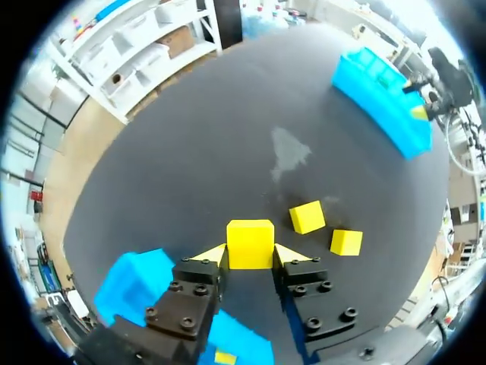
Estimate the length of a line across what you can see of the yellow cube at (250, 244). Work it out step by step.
Actual span ≈ 3.3 cm
Edge pixels: (226, 244), (275, 244)
Span in pixels = 275 - 226 = 49 px
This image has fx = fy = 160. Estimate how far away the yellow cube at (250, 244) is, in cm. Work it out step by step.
Distance from the camera = focal length × actual span / span in pixels = 160 × 3.3 / 49 = 10.8 cm
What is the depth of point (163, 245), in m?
0.185
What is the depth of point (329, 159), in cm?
20.4
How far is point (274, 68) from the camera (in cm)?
24.0
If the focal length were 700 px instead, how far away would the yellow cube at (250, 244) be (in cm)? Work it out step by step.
Distance from the camera = focal length × actual span / span in pixels = 700 × 3.3 / 49 = 47.1 cm
